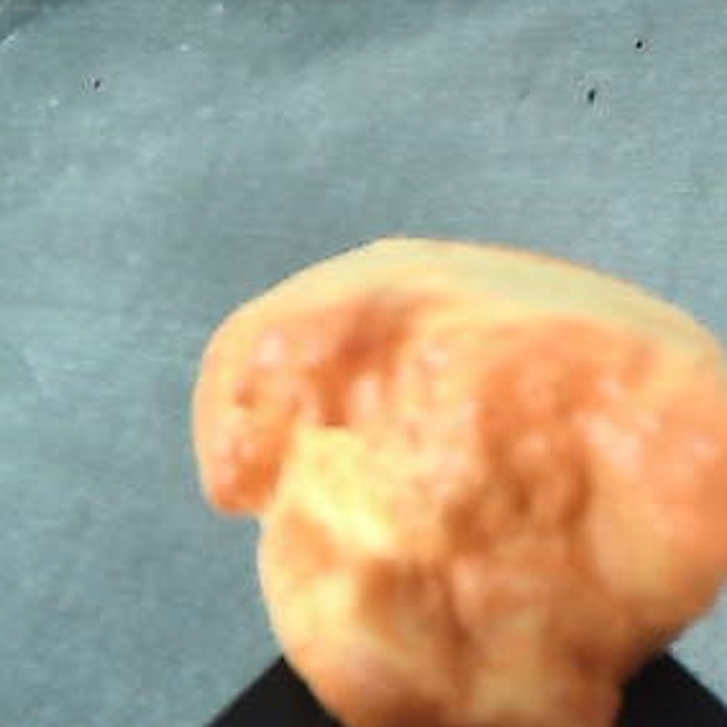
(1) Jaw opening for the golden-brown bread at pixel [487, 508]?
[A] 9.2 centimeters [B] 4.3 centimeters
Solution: B
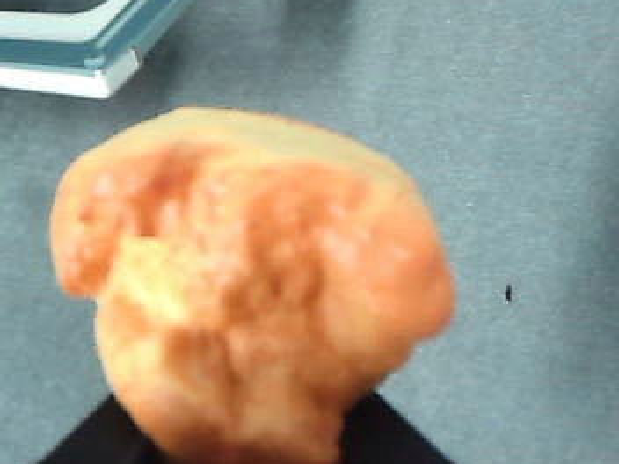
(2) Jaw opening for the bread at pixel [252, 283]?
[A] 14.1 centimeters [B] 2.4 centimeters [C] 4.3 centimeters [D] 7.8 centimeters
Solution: C
